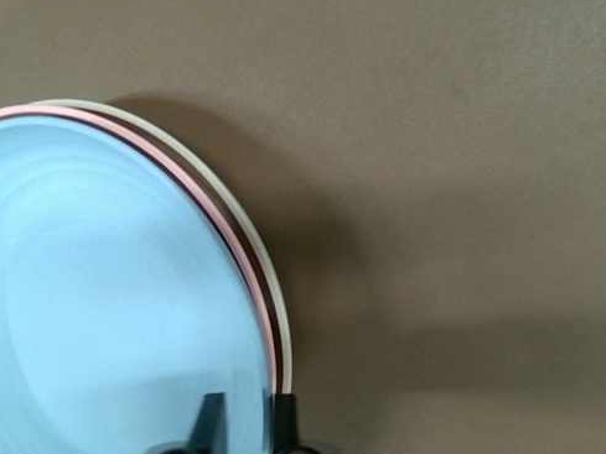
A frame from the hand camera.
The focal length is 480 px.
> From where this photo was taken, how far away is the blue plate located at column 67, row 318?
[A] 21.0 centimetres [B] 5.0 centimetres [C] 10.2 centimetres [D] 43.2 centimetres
[A]
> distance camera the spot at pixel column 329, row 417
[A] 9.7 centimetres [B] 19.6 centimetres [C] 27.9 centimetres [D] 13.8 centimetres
[B]
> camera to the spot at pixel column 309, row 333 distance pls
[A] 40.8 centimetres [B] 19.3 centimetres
[B]
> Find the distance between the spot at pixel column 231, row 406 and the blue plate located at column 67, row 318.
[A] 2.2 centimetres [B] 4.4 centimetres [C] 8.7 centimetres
[C]
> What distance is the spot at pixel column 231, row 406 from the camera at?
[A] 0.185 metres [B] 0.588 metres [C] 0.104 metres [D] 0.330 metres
[A]
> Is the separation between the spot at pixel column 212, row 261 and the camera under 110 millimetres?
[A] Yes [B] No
[B]
